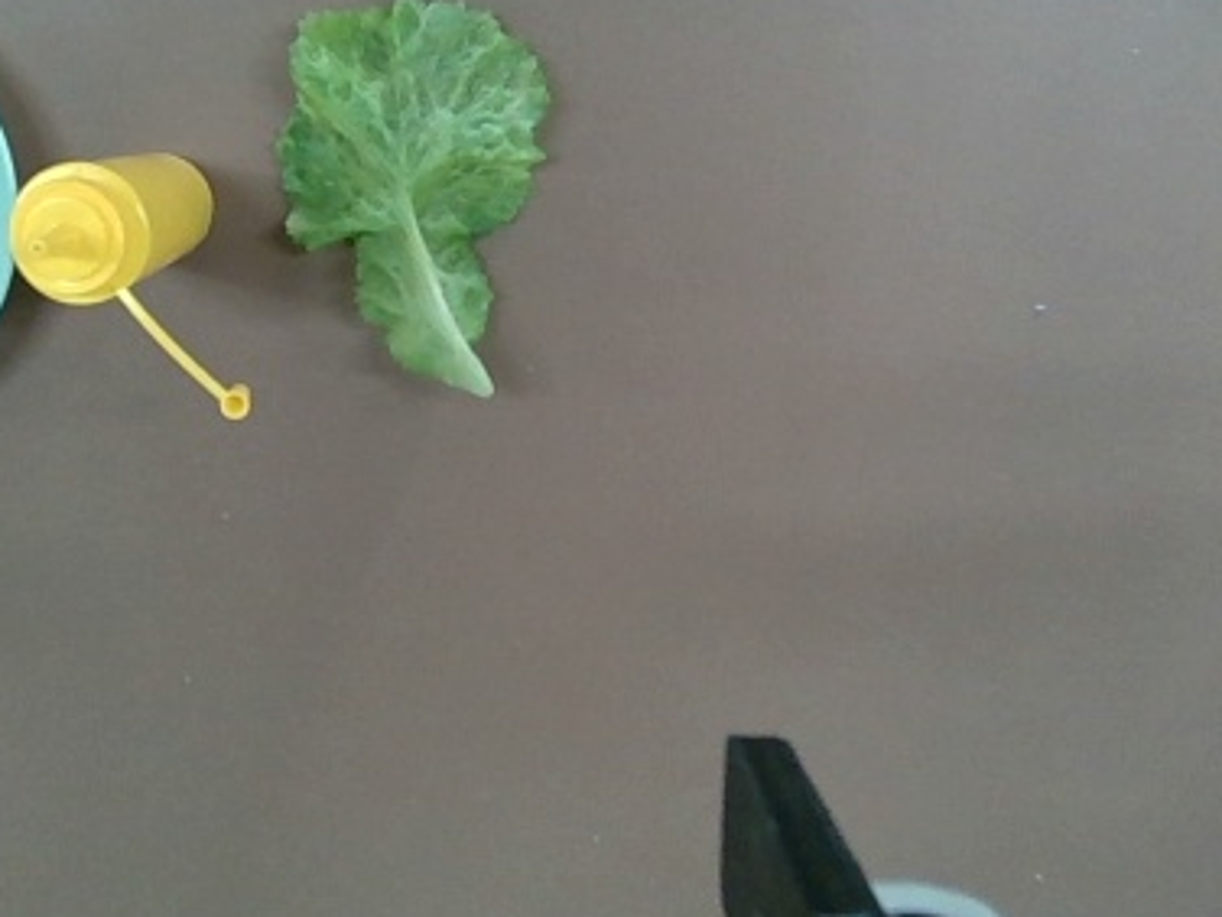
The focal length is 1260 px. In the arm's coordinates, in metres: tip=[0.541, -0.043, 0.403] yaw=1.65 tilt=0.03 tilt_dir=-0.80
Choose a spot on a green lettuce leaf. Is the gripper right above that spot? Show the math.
Green lettuce leaf: at (417, 157)
Where the gripper would land: (435, 332)
Offset right in the picture ≈ -0.006 m
Offset up in the picture ≈ 0.073 m
Picture right, in the arm's axes = (cos(yaw), sin(yaw)) = (cos(1.65), sin(1.65)) = (-0.079, 0.997)
Picture up, in the arm's axes = (-sin(yaw), cos(yaw)) = (-0.997, -0.079)
Move = offset right × picture right + offset up × picture up = -0.006 × (-0.079, 0.997) + 0.073 × (-0.997, -0.079) = (-0.072, -0.012) m
Goal = tip + move = (0.541, -0.043) + (-0.072, -0.012) = (0.469, -0.055) m
Distance to move = √((-0.072)² + (-0.012)²) = 0.073 m
Lined up (within 0.02 m)? 0.073 ≥ 0.02, so no
